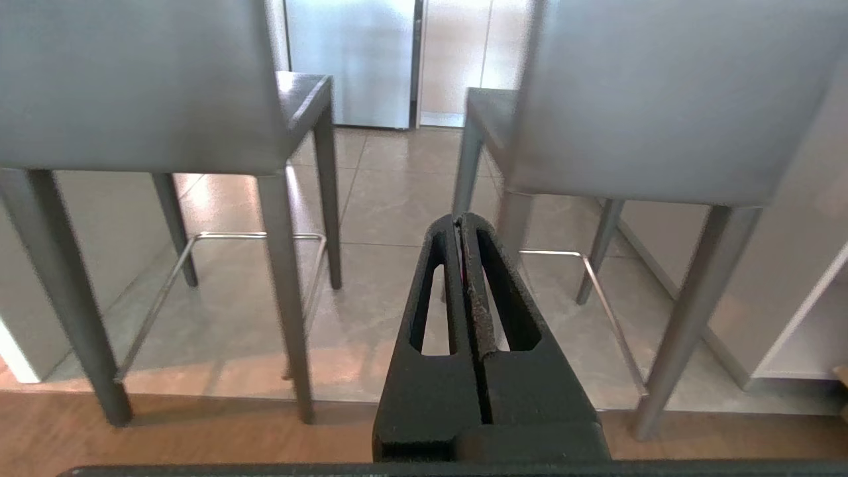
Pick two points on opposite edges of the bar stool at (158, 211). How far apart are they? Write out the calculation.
Physical span ≈ 58.3 cm
Endpoints: (9, 214), (337, 208)
Span in pixels = √((337 − 9)² + (214 − 208)²) = 328 px
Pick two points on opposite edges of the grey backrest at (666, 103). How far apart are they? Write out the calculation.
Physical span ≈ 36.4 cm
Endpoints: (518, 103), (819, 103)
Span in pixels = 819 − 518 = 301 px
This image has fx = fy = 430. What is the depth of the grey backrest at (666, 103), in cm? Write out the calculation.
Distance from the camera = focal length × physical span ÷ span in pixels = 430 × 36.4 ÷ 301 = 52.0 cm
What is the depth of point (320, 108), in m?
0.798
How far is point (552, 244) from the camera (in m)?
1.483
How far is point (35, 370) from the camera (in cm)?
85.5
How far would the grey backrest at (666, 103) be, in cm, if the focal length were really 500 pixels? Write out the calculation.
Distance from the camera = focal length × physical span ÷ span in pixels = 500 × 36.4 ÷ 301 = 60.5 cm
